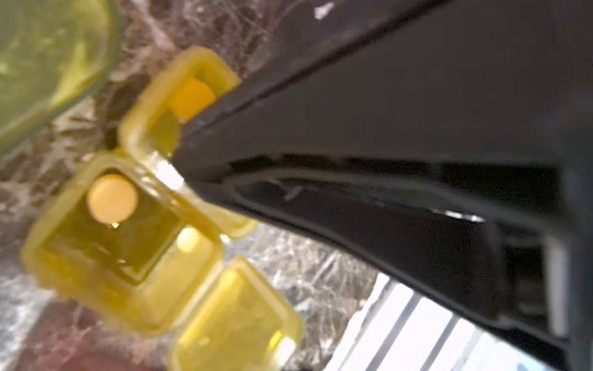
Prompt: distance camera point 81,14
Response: About 10.6 cm

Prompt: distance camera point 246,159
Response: About 8.4 cm

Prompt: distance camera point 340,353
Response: About 18.6 cm

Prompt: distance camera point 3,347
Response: About 12.1 cm

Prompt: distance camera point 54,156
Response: About 11.3 cm

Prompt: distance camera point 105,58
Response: About 11.1 cm

